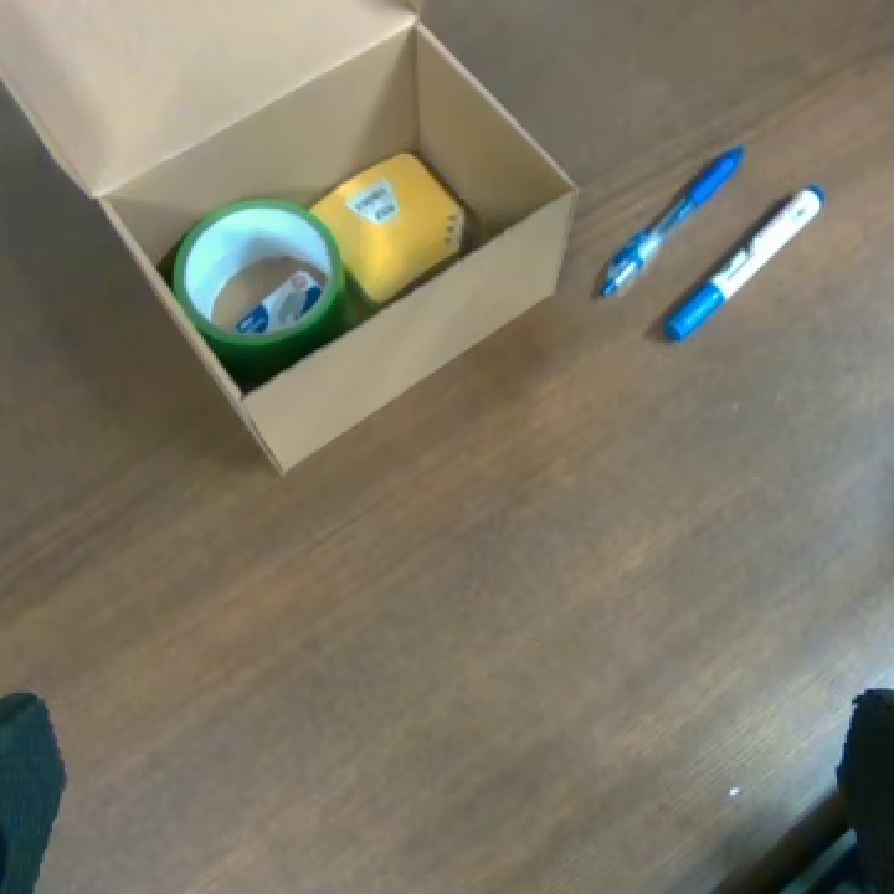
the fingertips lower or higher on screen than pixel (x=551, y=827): higher
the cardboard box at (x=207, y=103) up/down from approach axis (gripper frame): up by 0.05 m
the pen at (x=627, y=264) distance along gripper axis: 0.41 m
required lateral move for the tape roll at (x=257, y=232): left
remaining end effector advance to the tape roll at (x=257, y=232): 0.39 m
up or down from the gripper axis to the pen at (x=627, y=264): down
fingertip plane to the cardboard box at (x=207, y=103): 0.36 m
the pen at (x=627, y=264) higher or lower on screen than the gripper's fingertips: higher
